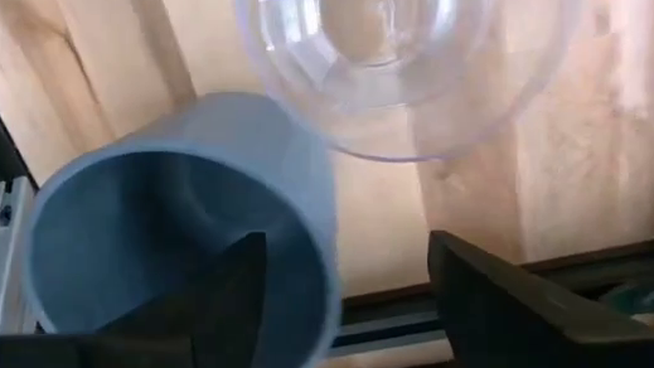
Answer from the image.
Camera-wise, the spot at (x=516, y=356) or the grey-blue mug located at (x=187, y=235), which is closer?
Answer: spot at (x=516, y=356)
